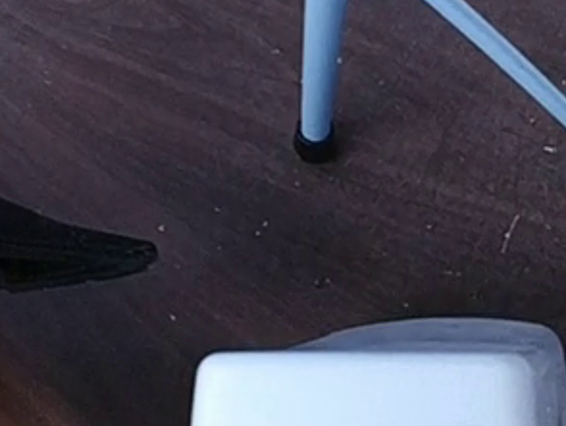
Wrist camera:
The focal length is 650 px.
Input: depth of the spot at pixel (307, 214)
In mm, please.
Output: Approximately 310mm.
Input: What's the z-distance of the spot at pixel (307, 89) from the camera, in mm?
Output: About 250mm.
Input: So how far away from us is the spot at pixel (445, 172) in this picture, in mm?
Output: Roughly 291mm.
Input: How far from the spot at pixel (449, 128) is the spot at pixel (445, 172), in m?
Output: Around 0.023m, point to point.
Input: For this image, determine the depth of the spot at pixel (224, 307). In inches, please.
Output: Estimated at 12.1in.
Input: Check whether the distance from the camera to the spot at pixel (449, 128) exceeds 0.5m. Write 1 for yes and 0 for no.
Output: 0
